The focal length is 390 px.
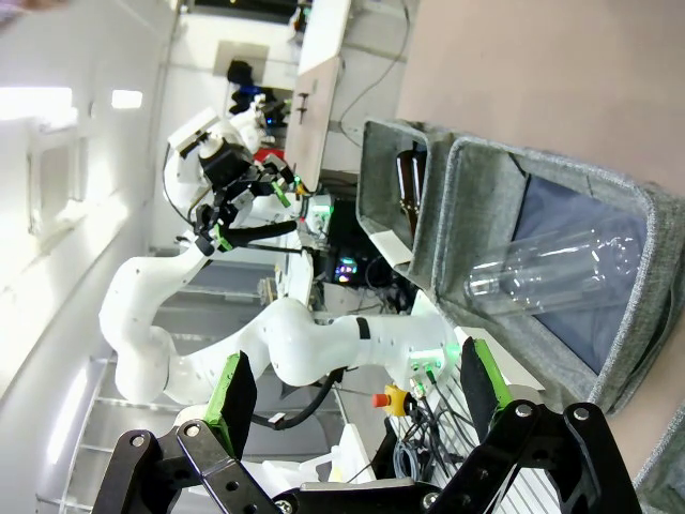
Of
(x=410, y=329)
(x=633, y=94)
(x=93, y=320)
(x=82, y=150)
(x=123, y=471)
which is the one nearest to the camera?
(x=123, y=471)

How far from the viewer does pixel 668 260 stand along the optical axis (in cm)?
21.4

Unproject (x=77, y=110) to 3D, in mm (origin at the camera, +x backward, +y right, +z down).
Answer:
(-2589, -2254, -1313)

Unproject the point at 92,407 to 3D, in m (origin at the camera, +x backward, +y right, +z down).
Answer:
(-2.863, -2.268, 1.285)

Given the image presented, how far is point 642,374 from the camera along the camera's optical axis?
0.276 metres

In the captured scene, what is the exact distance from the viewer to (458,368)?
788 millimetres

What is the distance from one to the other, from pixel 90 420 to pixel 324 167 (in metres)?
2.976

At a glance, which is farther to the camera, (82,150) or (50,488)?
(82,150)

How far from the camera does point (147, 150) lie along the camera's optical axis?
464.9cm

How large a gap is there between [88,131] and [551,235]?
147.64 inches

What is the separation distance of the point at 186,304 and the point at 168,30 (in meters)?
4.009

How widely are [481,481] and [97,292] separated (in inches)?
168.08

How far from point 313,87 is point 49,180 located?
2.058 metres

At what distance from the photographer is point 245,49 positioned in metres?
4.844

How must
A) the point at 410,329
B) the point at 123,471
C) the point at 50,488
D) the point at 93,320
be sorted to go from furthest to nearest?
the point at 93,320 > the point at 50,488 > the point at 410,329 > the point at 123,471

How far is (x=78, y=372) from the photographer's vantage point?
2926 mm

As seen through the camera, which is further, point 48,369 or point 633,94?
point 48,369

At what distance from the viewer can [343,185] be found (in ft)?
6.721

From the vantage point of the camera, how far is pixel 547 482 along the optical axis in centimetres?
51.7

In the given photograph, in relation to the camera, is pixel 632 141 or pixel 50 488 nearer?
pixel 632 141

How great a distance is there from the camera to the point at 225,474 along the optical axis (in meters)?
0.079

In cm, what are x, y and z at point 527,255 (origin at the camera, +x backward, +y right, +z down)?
(-45.3, 23.1, -1.3)

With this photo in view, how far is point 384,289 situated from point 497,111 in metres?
2.258
